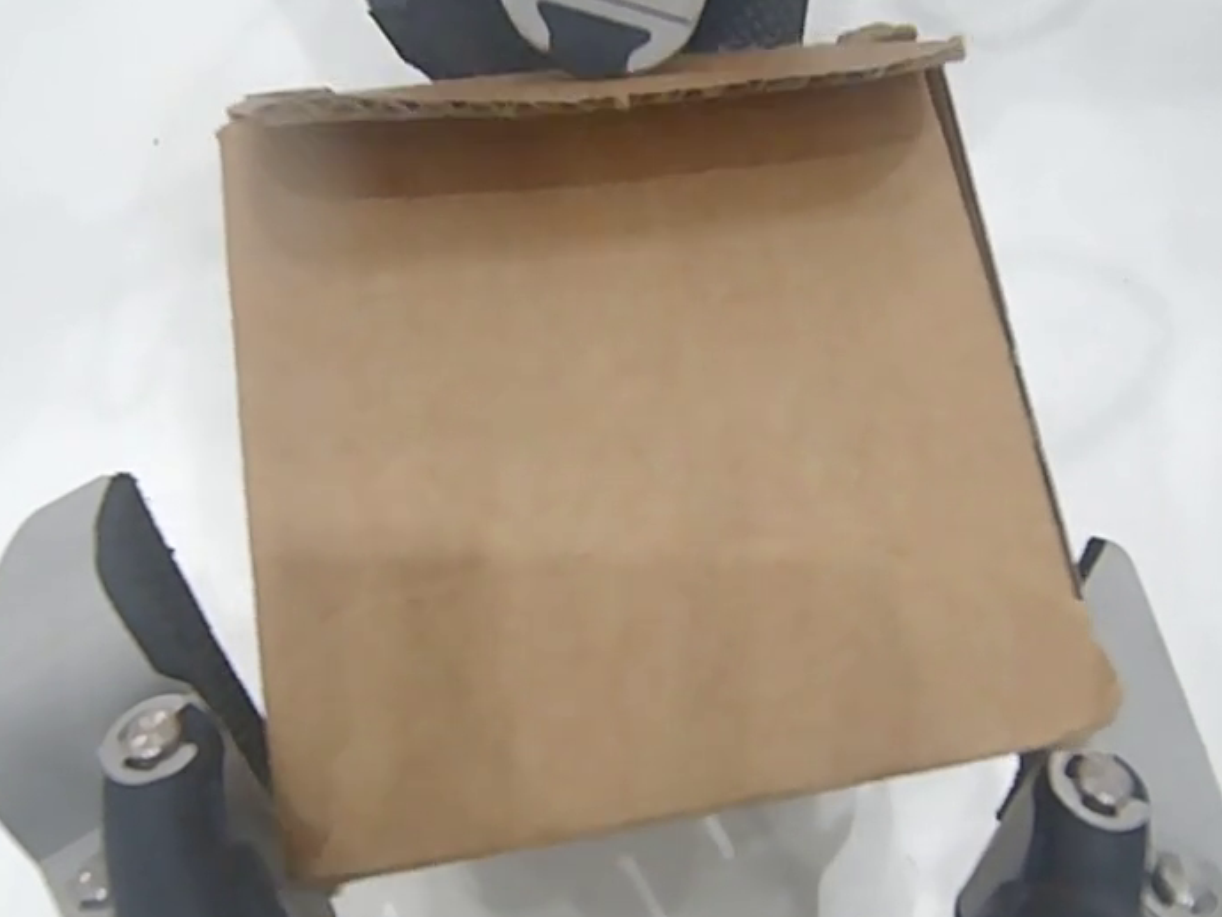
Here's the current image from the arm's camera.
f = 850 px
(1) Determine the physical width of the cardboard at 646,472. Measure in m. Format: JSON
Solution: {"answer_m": 0.082}
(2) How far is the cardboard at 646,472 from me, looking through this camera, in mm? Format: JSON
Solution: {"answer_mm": 87}
